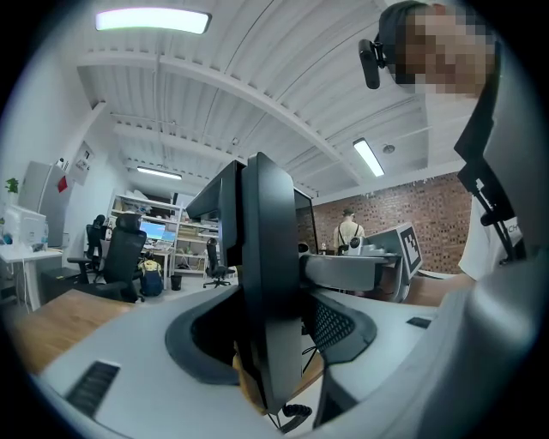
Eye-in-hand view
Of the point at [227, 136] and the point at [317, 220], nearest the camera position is the point at [227, 136].
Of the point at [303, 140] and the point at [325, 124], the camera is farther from the point at [303, 140].
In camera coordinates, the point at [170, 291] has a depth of 1.9 meters.
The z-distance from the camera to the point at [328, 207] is 3.7 meters.
